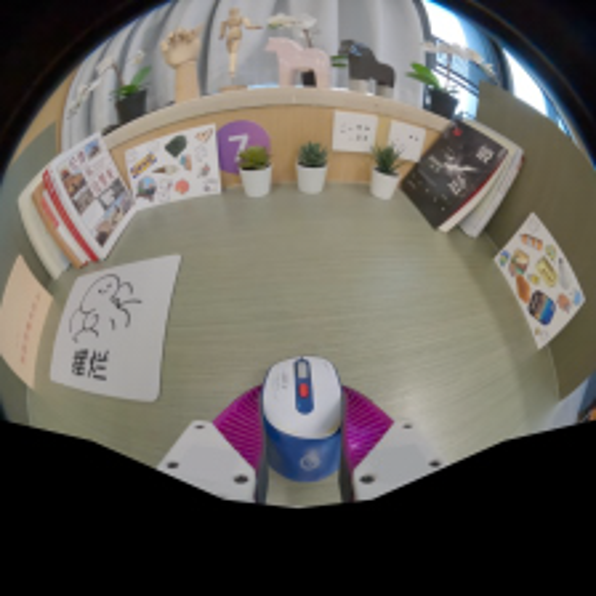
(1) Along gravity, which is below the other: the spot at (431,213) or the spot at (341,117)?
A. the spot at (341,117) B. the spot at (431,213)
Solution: B
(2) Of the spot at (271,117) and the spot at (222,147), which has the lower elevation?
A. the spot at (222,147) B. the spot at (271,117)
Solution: A
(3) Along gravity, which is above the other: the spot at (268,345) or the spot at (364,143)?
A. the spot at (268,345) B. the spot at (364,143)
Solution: B
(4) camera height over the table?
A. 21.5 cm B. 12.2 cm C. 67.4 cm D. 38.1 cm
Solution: A
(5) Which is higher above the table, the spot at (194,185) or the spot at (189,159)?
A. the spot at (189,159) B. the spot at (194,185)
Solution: A
